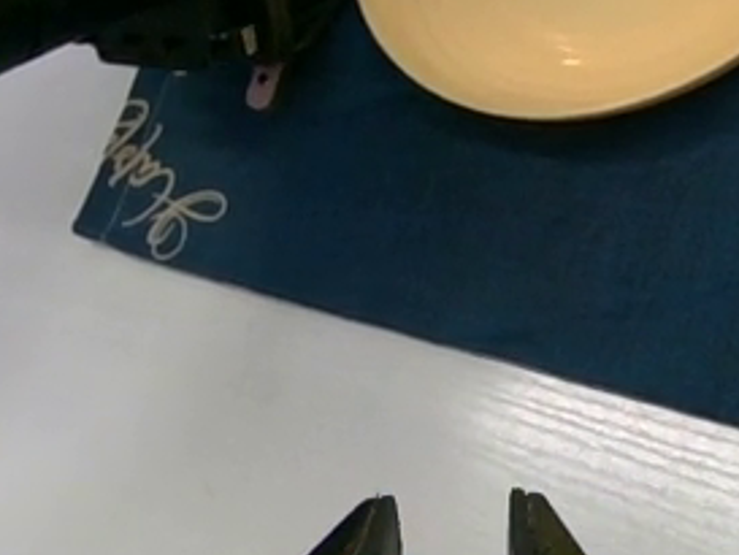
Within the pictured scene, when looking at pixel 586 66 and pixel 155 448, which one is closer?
pixel 586 66

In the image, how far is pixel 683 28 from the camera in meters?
0.355

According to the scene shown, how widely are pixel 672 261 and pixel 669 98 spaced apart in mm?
57

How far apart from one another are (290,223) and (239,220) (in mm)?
25

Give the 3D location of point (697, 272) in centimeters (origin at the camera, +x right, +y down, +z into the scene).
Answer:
(10.3, -0.2, 32.9)

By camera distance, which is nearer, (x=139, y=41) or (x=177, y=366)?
(x=139, y=41)

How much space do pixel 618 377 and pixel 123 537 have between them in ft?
0.672

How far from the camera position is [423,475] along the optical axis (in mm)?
358

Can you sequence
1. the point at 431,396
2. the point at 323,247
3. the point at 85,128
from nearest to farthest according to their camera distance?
the point at 431,396 → the point at 323,247 → the point at 85,128

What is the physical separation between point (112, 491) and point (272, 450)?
0.076 meters

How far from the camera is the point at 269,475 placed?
1.282 ft

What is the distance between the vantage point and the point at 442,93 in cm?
37.1

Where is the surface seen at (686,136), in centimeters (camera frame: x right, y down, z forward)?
(10.3, -4.6, 34.6)

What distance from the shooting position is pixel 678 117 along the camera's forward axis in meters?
0.350

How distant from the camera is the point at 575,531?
1.060 feet

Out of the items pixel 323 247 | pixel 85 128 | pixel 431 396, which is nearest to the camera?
pixel 431 396

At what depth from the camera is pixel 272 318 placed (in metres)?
0.414

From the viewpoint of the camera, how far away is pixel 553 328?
34.9 centimetres

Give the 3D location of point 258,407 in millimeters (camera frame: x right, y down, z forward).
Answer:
(-41, 49, 403)

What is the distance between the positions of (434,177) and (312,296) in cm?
6.3

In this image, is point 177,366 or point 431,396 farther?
point 177,366

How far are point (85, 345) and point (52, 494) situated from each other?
6.3cm

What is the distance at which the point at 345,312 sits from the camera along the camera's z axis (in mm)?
394
